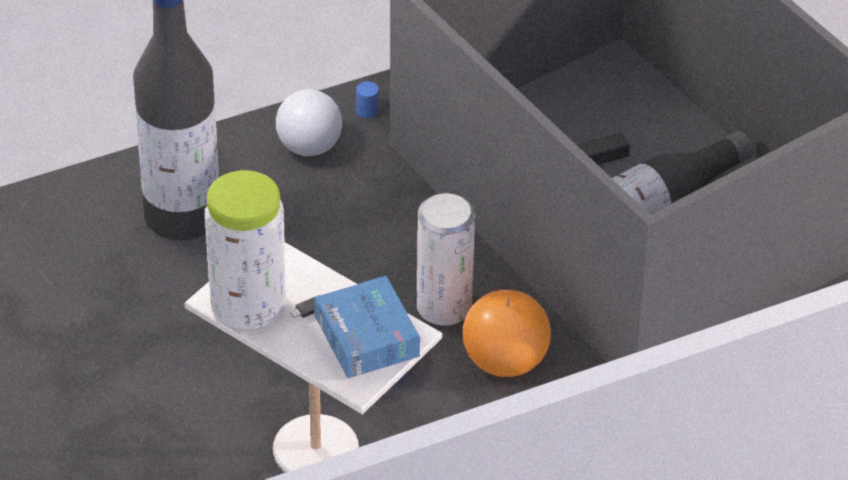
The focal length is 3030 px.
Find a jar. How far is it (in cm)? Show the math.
Location: (245, 250)
Endpoints: (207, 251), (284, 248)
Size in the image = √((284 - 207)² + (251 - 248)²) = 77 px
Real size ≈ 6.6 cm
Distance from the camera = focal length · real size / size in the image = 3030 · 6.6 / 77 = 259.7 cm
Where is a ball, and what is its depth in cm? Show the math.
Location: (308, 122)
Endpoints: (276, 123), (341, 123)
Size in the image = 341 - 276 = 65 px
Real size ≈ 6.5 cm
Distance from the camera = focal length · real size / size in the image = 3030 · 6.5 / 65 = 303.0 cm
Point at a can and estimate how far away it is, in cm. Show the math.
Location: (445, 259)
Endpoints: (417, 259), (472, 260)
Size in the image = √((472 - 417)² + (260 - 259)²) = 55 px
Real size ≈ 5.2 cm
Distance from the camera = focal length · real size / size in the image = 3030 · 5.2 / 55 = 286.5 cm
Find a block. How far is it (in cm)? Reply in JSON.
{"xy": [606, 148], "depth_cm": 304.0}
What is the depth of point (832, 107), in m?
2.901
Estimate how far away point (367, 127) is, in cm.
308.8
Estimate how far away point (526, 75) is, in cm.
312.2
